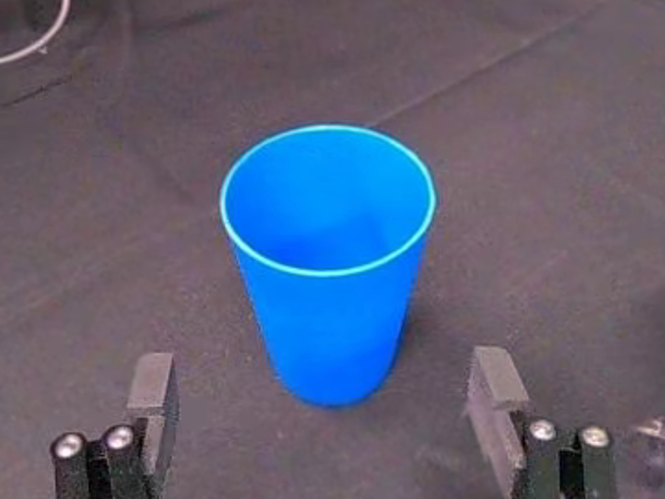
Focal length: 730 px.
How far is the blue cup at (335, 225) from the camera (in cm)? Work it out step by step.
True span: about 8.8 cm
Edge pixels: (302, 128), (386, 373)
Span in pixels = sqrt((386 - 302)^2 + (373 - 128)^2) = 259 px
Depth = focal length * true span / span in pixels = 730 * 8.8 / 259 = 24.8 cm
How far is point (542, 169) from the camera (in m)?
0.34
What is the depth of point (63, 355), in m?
0.28
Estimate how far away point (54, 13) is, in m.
0.48
